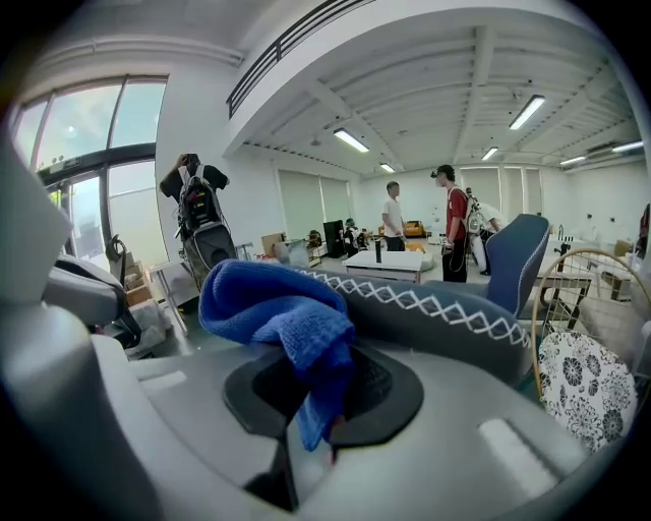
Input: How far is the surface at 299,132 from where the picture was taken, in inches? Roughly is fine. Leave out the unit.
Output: 97
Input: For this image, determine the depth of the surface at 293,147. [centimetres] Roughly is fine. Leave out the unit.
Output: 300
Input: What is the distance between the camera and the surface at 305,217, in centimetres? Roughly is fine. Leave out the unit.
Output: 420
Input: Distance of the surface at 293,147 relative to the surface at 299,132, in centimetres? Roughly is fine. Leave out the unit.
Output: 61
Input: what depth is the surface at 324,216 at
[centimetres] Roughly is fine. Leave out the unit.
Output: 486
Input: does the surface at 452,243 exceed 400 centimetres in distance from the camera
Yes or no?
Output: no
